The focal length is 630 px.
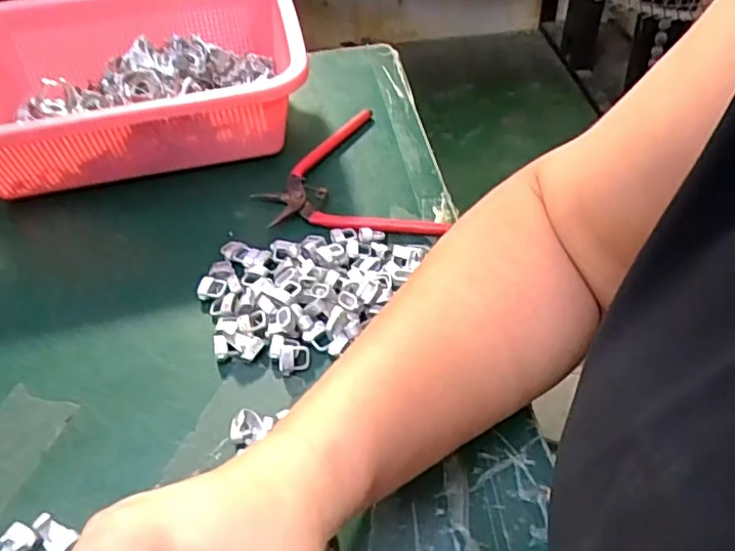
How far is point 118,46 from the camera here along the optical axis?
53.0 centimetres

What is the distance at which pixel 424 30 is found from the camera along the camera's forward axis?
86.14 inches

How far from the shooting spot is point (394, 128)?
501mm

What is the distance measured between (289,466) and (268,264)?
0.648 ft

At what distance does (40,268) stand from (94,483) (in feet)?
0.589

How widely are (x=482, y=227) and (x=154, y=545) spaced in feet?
0.658

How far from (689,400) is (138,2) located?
513 millimetres

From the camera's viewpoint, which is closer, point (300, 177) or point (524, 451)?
point (524, 451)

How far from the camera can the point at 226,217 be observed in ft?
1.430

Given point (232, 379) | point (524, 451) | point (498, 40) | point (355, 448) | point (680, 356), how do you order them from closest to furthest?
point (680, 356) < point (355, 448) < point (524, 451) < point (232, 379) < point (498, 40)

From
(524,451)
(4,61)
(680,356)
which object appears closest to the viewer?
(680,356)

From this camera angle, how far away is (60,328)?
379 mm

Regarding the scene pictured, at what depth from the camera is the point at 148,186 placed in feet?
1.504

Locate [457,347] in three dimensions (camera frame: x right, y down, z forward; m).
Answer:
(0.038, 0.031, 0.269)

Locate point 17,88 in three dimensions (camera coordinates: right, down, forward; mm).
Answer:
(-286, -153, 513)

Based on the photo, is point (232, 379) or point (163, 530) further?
point (232, 379)

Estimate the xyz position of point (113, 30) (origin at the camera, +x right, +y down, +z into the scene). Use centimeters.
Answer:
(-21.2, -20.4, 52.2)

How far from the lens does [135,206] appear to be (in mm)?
448

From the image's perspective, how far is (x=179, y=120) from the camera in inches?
16.28

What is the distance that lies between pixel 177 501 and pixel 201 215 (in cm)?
28.1

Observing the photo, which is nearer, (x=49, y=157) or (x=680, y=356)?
(x=680, y=356)

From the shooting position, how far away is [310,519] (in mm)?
205

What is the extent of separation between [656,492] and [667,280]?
65 mm
